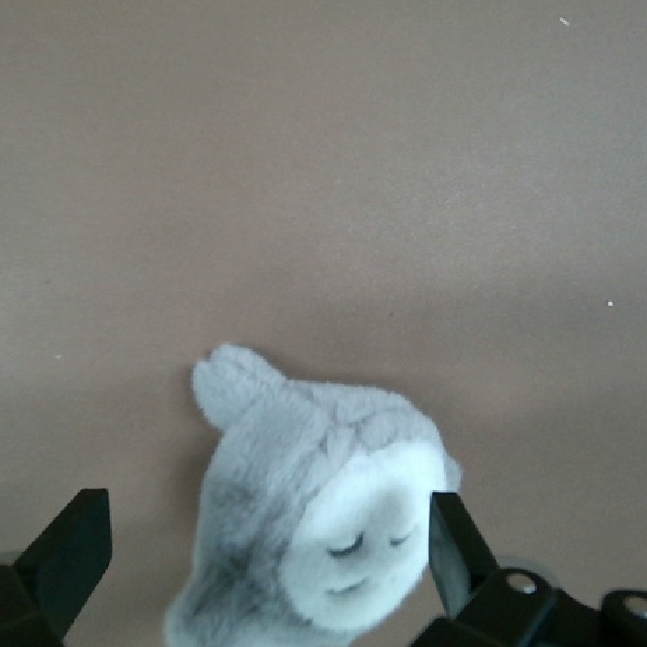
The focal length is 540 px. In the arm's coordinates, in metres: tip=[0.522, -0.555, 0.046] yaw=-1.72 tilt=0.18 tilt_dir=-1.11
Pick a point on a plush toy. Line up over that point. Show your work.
Plush toy: pixel (322, 528)
Spot straight below the gripper: (269, 522)
Gap right in the picture ≈ 0.012 m
Gap up in the picture ≈ 0.005 m
Picture right, in the arm's axes = (cos(yaw), sin(yaw)) = (cos(-1.72), sin(-1.72)) = (-0.149, -0.989)
Picture up, in the arm's axes = (-sin(yaw), cos(yaw)) = (0.989, -0.149)
Move = gap right · picture right + gap up · picture up = 0.012 · (-0.149, -0.989) + 0.005 · (0.989, -0.149) = (0.003, -0.013) m
Target = tip + move = (0.522, -0.555) + (0.003, -0.013) = (0.525, -0.568) m
Distance to move = √(0.003² + (-0.013)²) = 0.013 m
Lined up before moving (within 0.02 m)? 0.013 < 0.02, so yes
